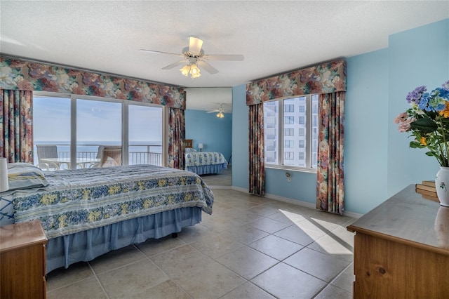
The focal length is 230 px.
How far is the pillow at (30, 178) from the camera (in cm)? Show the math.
Opposite edges: (8, 182), (48, 182)
Real size: about 35.3 cm
Apparent size = 48 - 8 = 40 px
Distance = focal length * real size / apparent size = 230 * 35.3 / 40 = 203.0 cm
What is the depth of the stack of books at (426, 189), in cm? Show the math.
Opposite edges: (415, 190), (436, 190)
Real size: about 15.5 cm
Apparent size = 436 - 415 = 21 px
Distance = focal length * real size / apparent size = 230 * 15.5 / 21 = 169.8 cm
